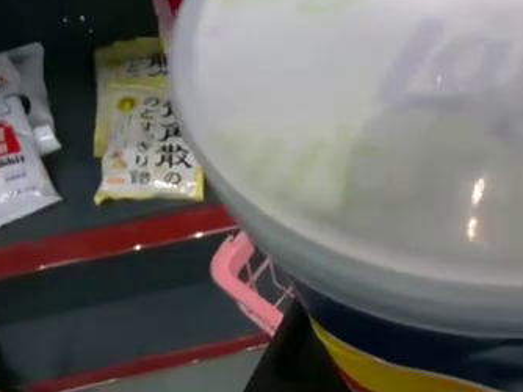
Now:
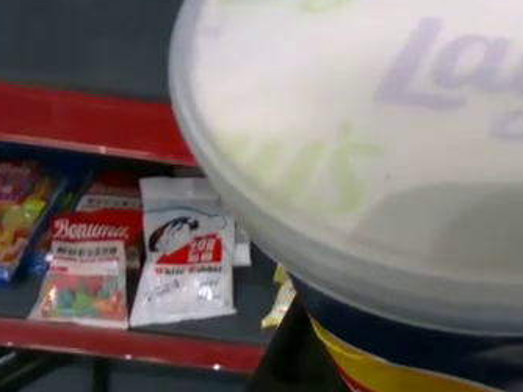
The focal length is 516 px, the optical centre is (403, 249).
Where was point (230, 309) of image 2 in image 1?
[54, 197]
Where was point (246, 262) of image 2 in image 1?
[55, 145]
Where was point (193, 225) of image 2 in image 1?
out of view
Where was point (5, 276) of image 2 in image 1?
out of view
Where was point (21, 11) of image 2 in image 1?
out of view
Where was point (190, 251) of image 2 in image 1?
out of view
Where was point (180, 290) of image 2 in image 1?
out of view
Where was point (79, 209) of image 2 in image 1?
out of view
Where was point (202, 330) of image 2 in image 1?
[30, 227]
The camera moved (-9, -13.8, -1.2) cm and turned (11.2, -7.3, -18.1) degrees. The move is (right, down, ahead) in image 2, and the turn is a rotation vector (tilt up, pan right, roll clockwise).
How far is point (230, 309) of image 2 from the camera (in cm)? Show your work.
Same point in image 1: (54, 197)
Lens distortion: small
Corrected for the turn = (54, 197) rotated by (-11.2, 7.3, 18.1) degrees = (162, 210)
Disparity in y = 210 - 309 = -99 px
Pixels from centre = 210 - 249 = -39 px
Depth = (focal length * move down - pixels from centre * move ahead) / disparity = (516 * (-13.8) - (-39) * (-1.2)) / (-99) = (-7120.8 - 46.8) / (-99) = -7167.6 / (-99) = 72.4 cm
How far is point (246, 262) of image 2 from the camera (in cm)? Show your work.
Same point in image 1: (55, 145)
Lens distortion: small
Corrected for the turn = (55, 145) rotated by (-11.2, 7.3, 18.1) degrees = (181, 167)
Disparity in y = 167 - 262 = -95 px
Pixels from centre = 167 - 249 = -82 px
Depth = (focal length * move down - pixels from centre * move ahead) / disparity = (516 * (-13.8) - (-82) * (-1.2)) / (-95) = (-7120.8 - 98.4) / (-95) = -7219.2 / (-95) = 76.0 cm
